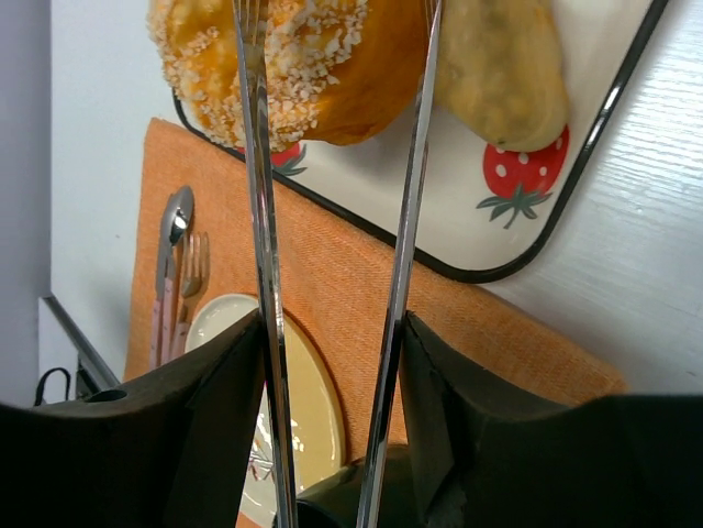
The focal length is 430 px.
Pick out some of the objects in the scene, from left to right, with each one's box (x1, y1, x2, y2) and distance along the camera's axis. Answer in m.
- orange cloth: [125, 119, 626, 459], 0.286 m
- yellow bread roll: [148, 0, 427, 152], 0.164 m
- knife: [149, 194, 174, 371], 0.440 m
- spoon: [160, 186, 194, 364], 0.418 m
- fork: [170, 232, 210, 360], 0.416 m
- cream plate: [186, 294, 345, 527], 0.321 m
- white strawberry tray: [274, 0, 667, 283], 0.228 m
- dark green cup: [297, 446, 422, 528], 0.219 m
- yellow bread roll: [435, 0, 569, 152], 0.174 m

